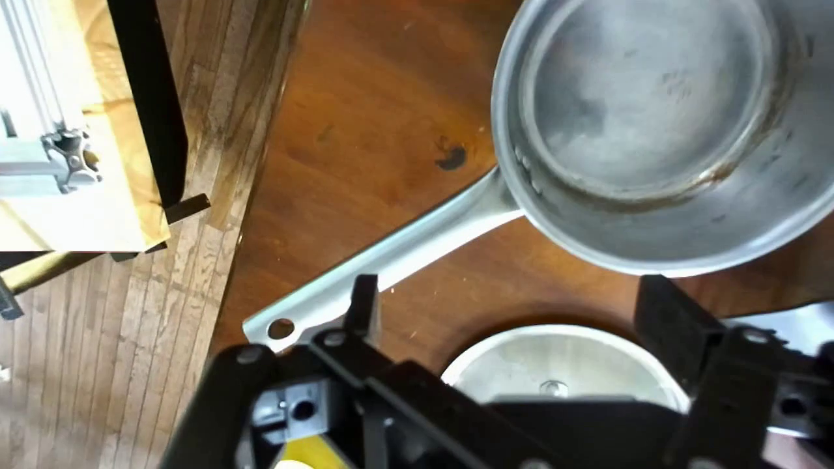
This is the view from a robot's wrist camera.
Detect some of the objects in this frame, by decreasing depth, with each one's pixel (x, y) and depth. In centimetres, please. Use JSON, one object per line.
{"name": "silver pot lid", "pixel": [552, 361], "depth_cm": 33.9}
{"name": "wooden board", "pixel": [123, 212], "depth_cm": 33.8}
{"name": "wooden board", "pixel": [383, 117], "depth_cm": 29.8}
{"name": "metal saucepan", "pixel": [674, 138], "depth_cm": 27.0}
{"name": "shiny metal utensil", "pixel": [805, 328], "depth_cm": 25.8}
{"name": "shiny metal utensil", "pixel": [487, 204], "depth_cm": 22.8}

